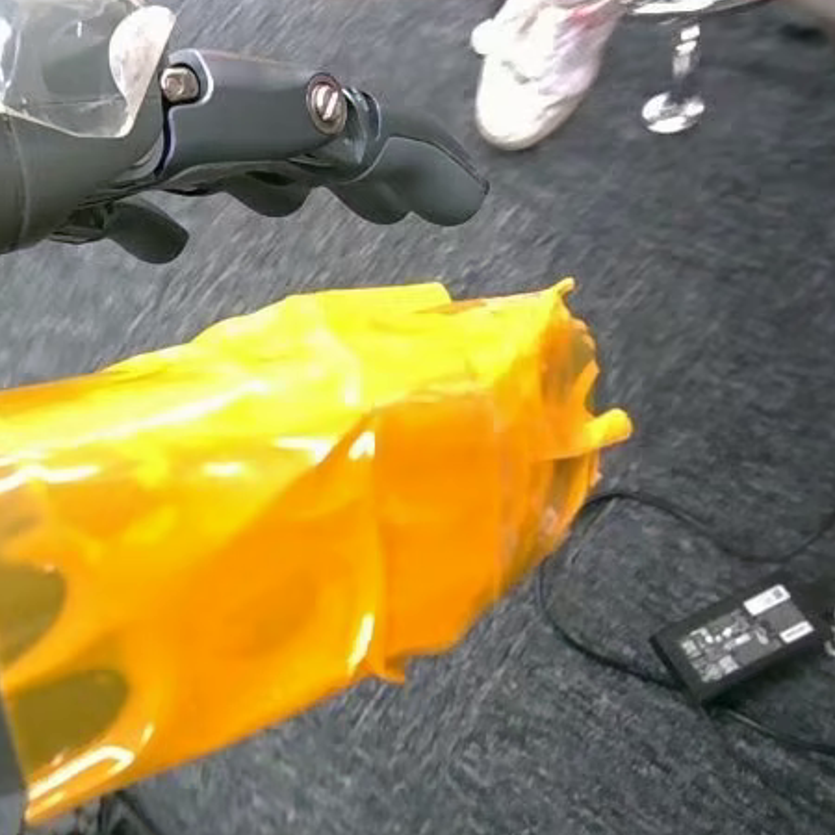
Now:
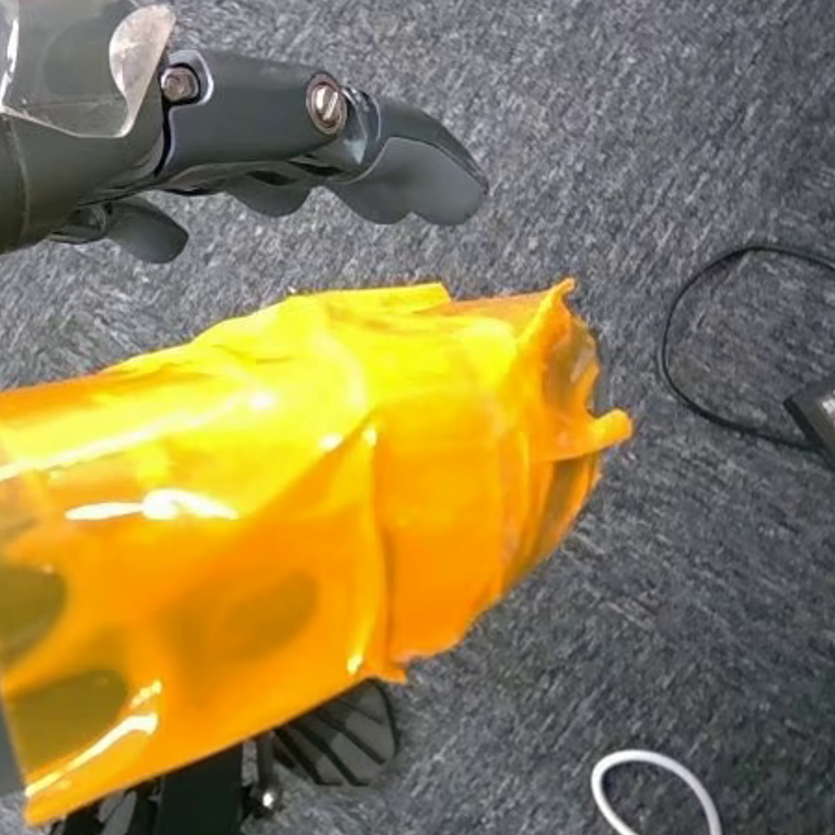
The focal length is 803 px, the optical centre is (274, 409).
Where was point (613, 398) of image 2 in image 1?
[495, 626]
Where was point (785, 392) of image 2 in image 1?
[650, 631]
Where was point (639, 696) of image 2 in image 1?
out of view
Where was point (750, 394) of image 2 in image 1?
[620, 631]
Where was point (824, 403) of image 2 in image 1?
[684, 643]
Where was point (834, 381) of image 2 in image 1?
[691, 622]
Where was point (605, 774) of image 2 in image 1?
out of view
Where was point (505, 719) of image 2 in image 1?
out of view
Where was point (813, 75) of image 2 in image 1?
[660, 352]
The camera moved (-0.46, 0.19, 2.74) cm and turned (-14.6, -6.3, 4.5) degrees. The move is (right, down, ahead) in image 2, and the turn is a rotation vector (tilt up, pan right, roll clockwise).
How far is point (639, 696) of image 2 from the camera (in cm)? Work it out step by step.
Match in image 1: out of view, so can't triangulate
Depth by eye ≈ 58.2 cm
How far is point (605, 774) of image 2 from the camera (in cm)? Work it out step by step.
Match in image 1: out of view, so can't triangulate
Depth by eye ≈ 58.2 cm
